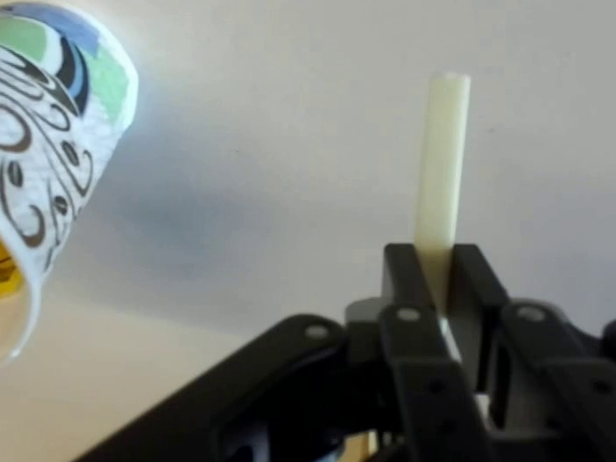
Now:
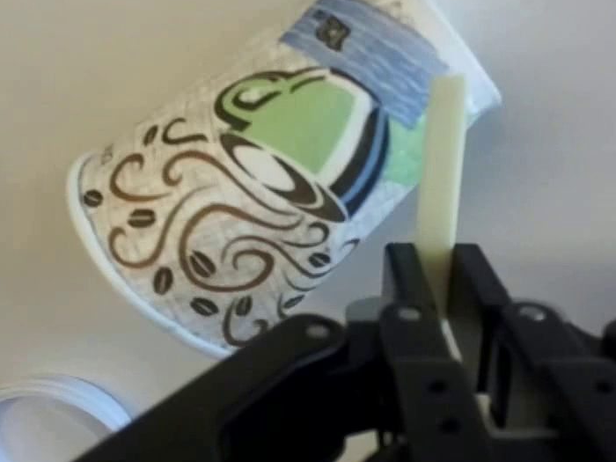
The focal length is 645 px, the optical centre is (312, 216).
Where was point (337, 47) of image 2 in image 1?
moved
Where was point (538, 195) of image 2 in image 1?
[130, 273]
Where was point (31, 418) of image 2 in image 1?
out of view
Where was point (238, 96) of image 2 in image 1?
moved
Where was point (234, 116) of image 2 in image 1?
moved
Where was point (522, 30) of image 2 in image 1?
hidden
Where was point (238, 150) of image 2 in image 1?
moved
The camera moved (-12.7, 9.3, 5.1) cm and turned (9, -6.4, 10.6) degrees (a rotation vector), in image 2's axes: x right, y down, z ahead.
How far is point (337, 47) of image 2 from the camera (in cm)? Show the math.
Match in image 1: it moved, so can't triangulate
Estimated depth ≈ 17.6 cm
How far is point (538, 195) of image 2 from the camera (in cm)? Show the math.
Match in image 1: (130, 273)
Lens distortion: small
Corrected for the turn = (130, 273) rotated by (-9, 6.4, -10.6) degrees = (224, 401)
Disparity in x = 224 − 538 = -314 px
Pixels from centre = 224 − 312 = -88 px
Depth = (focal length × move right − pixels from centre × move ahead) / disparity = (645 × (-12.7) − (-88) × 5.1) / (-314) = (-8191.5 − (-448.8)) / (-314) = -7742.7 / (-314) = 24.7 cm
